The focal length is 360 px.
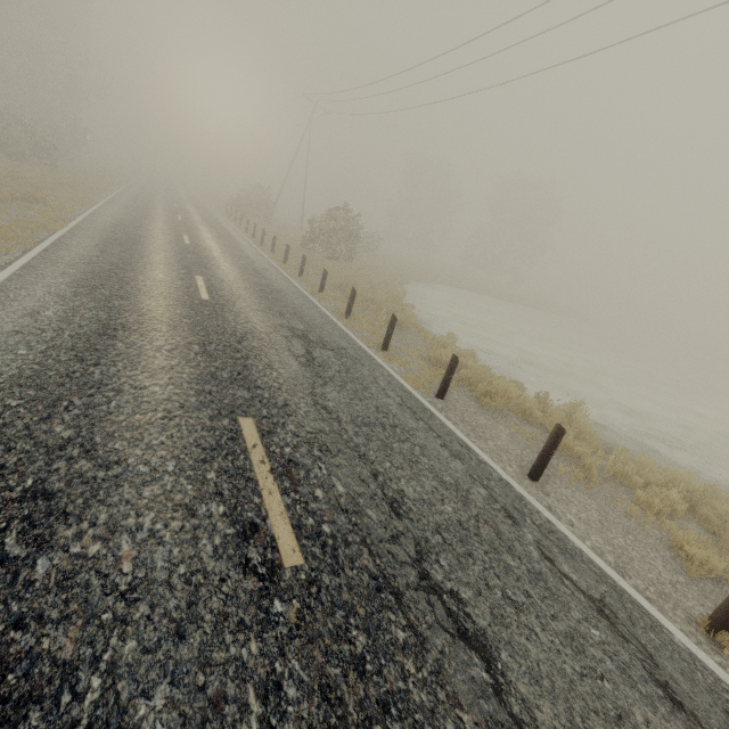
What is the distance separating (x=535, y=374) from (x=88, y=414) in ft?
44.5

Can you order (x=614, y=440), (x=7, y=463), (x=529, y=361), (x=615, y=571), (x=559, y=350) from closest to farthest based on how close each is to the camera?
1. (x=7, y=463)
2. (x=615, y=571)
3. (x=614, y=440)
4. (x=529, y=361)
5. (x=559, y=350)

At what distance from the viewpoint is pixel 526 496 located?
5.22m

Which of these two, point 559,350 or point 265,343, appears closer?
point 265,343

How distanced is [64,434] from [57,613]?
1.97 metres

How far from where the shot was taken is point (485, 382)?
29.8 feet

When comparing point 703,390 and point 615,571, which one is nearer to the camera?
point 615,571

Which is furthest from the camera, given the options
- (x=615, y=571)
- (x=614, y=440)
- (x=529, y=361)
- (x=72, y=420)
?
(x=529, y=361)

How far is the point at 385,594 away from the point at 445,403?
5183 mm

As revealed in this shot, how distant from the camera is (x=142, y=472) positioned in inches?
139

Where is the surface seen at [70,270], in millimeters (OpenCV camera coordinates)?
(-6639, -2119, 8219)

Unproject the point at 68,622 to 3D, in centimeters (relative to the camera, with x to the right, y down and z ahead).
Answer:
(-185, 162, 229)

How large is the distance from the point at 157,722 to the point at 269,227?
34.5 m

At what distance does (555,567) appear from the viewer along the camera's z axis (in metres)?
4.00

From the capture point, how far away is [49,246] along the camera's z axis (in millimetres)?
9562

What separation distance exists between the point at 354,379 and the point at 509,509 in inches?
138

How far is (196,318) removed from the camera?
7527 millimetres

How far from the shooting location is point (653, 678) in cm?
312

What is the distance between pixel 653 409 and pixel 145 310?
56.7 feet

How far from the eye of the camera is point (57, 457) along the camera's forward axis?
3.42m

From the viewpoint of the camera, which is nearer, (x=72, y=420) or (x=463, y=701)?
(x=463, y=701)
